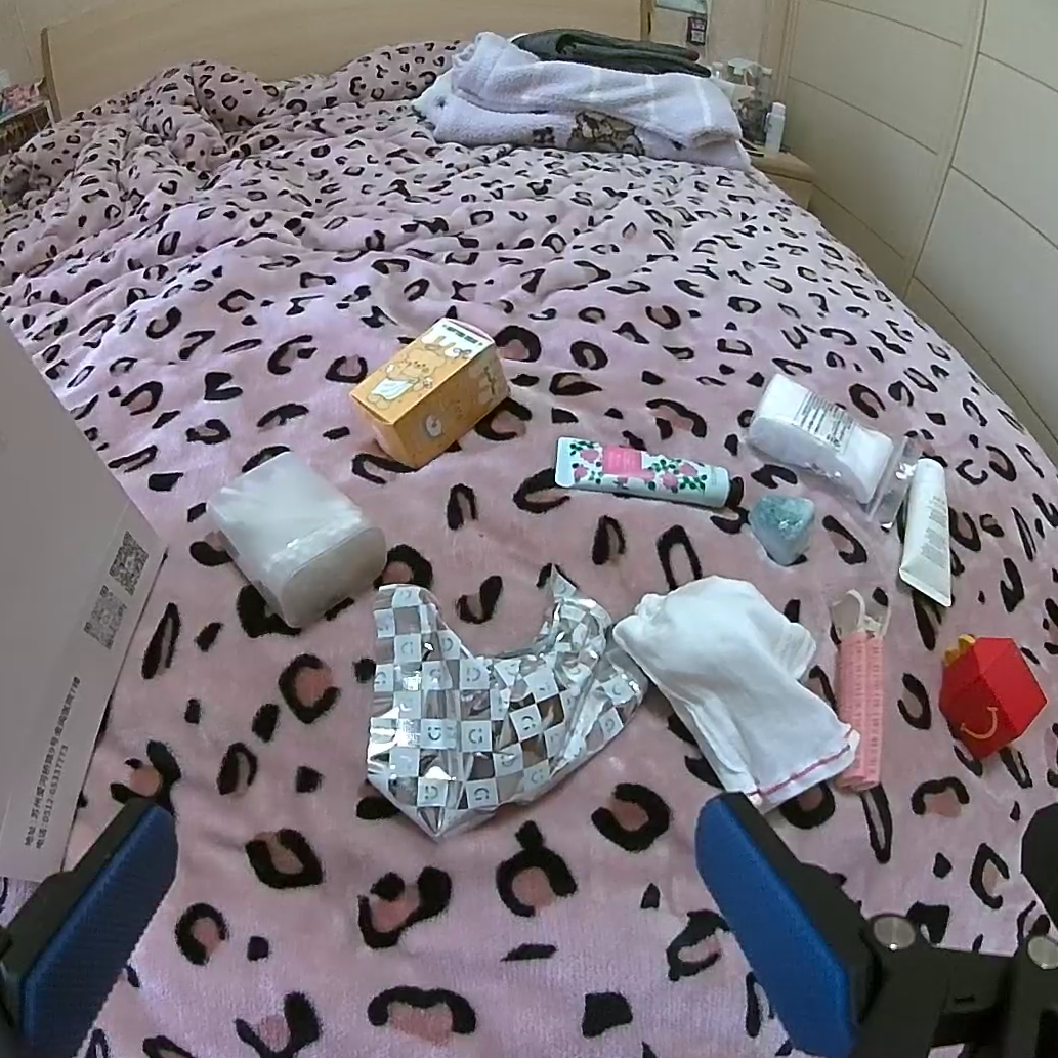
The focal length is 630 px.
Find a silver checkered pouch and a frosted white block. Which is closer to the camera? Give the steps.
Silver checkered pouch: pixel (489, 697), depth: about 25.3 cm
Frosted white block: pixel (299, 536), depth: about 28.9 cm
Depths: 25.3 < 28.9
Closer: silver checkered pouch
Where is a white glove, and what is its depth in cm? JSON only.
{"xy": [739, 692], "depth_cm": 25.3}
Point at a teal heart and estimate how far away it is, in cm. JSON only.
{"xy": [780, 525], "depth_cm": 31.1}
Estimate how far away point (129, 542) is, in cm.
29.5
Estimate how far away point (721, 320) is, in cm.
45.0
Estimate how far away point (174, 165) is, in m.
0.72
